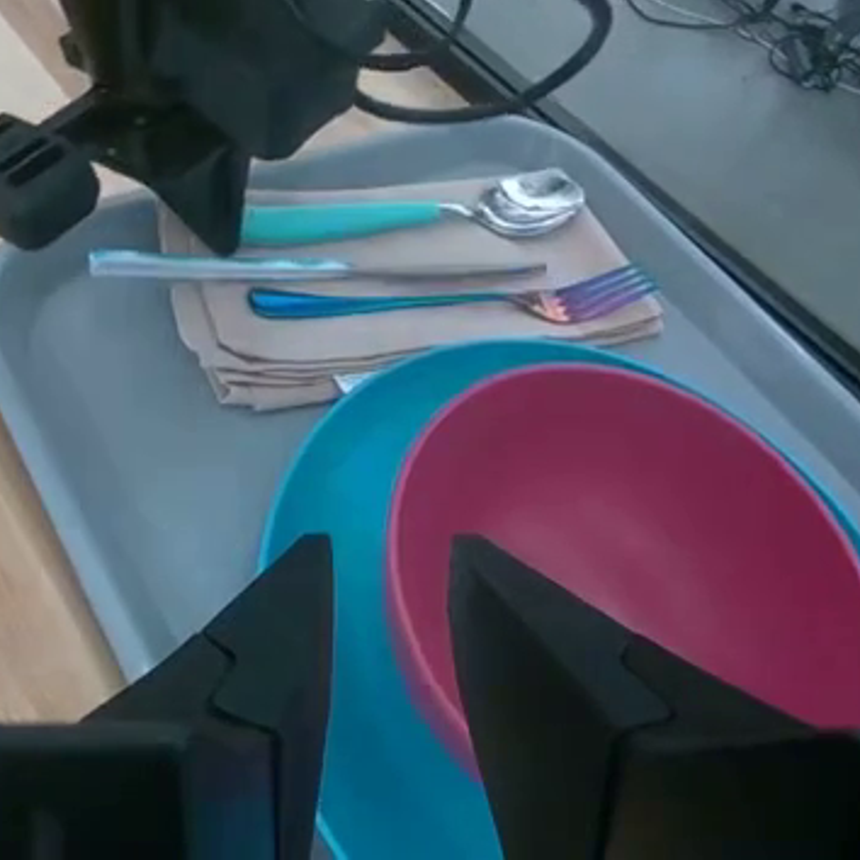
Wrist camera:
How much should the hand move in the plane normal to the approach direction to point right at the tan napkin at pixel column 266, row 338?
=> 0.035 m to the left, then 0.032 m down
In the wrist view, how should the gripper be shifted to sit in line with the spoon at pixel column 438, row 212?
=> 0.052 m to the right, then 0.015 m up
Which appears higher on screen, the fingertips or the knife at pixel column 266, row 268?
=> the knife at pixel column 266, row 268
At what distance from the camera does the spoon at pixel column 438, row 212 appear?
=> 0.417 m
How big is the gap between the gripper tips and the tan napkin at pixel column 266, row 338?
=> 0.254 m
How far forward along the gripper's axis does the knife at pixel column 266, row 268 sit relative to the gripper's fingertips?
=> 0.275 m
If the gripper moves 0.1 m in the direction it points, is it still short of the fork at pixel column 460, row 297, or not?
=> yes
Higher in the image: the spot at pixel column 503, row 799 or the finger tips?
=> the finger tips
